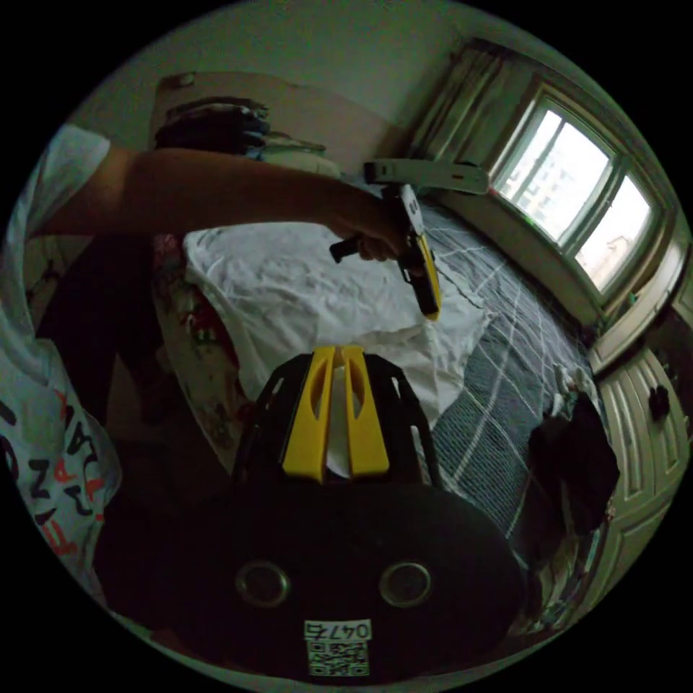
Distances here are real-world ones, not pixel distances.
the spot at pixel (471, 442) / the spot at pixel (487, 463) distance - 5.5 centimetres
the spot at pixel (471, 442) camera range - 29.1 centimetres
the spot at pixel (237, 295) camera range - 27.6 centimetres
real distance the spot at pixel (371, 321) to the spot at pixel (237, 295) - 22.1 centimetres
